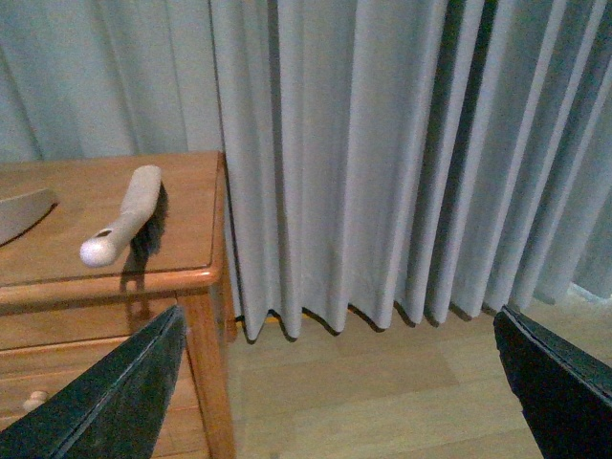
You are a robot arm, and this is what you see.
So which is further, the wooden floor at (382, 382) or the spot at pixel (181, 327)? The wooden floor at (382, 382)
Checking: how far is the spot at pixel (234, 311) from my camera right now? 101.6 cm
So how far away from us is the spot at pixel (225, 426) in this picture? 59.8 cm
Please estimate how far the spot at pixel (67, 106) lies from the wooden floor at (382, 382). 89.6 cm
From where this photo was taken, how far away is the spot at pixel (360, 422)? 81.6 cm
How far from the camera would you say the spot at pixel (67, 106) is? 70.1 cm
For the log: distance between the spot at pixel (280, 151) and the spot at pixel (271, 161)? 4.3 cm
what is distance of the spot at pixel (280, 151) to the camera 76.5 cm
